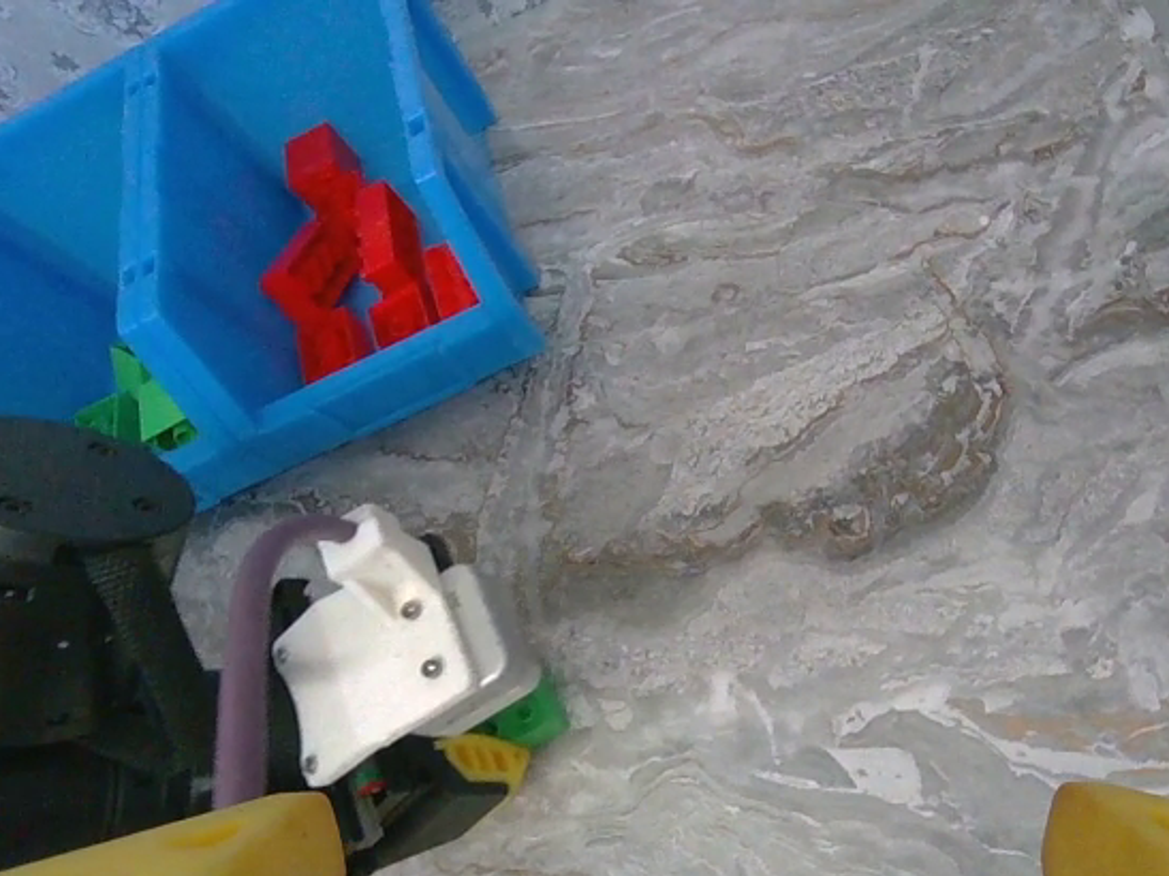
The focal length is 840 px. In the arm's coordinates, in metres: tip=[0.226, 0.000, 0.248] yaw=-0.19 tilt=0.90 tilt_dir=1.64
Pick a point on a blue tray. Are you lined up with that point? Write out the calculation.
Blue tray: pixel (148, 208)
Going straight down, the gripper lands at: (892, 860)
Offset right in the image ≈ -0.301 m
Offset up in the image ≈ 0.289 m
Image right, in the arm's axes = (cos(yaw), sin(yaw)) = (cos(-0.19), sin(-0.19)) = (0.982, -0.189)
Image up, in the arm's axes = (-sin(yaw), cos(yaw)) = (0.189, 0.982)
Move = offset right · image right + offset up · image up = -0.301 · (0.982, -0.189) + 0.289 · (0.189, 0.982) = (-0.241, 0.341) m
New position = tip + move = (0.226, 0.000) + (-0.241, 0.341) = (-0.015, 0.341) m
Distance to move = √((-0.241)² + 0.341²) = 0.418 m
Lined up (within 0.02 m)? 0.418 ≥ 0.02, so no
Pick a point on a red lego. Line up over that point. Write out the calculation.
Red lego: pixel (332, 342)
Going straight down, the gripper lands at: (892, 860)
Offset right in the image ≈ -0.265 m
Offset up in the image ≈ 0.264 m
Image right, in the arm's axes = (cos(yaw), sin(yaw)) = (cos(-0.19), sin(-0.19)) = (0.982, -0.189)
Image up, in the arm's axes = (-sin(yaw), cos(yaw)) = (0.189, 0.982)
Move = offset right · image right + offset up · image up = -0.265 · (0.982, -0.189) + 0.264 · (0.189, 0.982) = (-0.210, 0.309) m
New position = tip + move = (0.226, 0.000) + (-0.210, 0.309) = (0.016, 0.309) m
Distance to move = √((-0.210)² + 0.309²) = 0.374 m
Already lined up (within 0.02 m)? 0.374 ≥ 0.02, so no
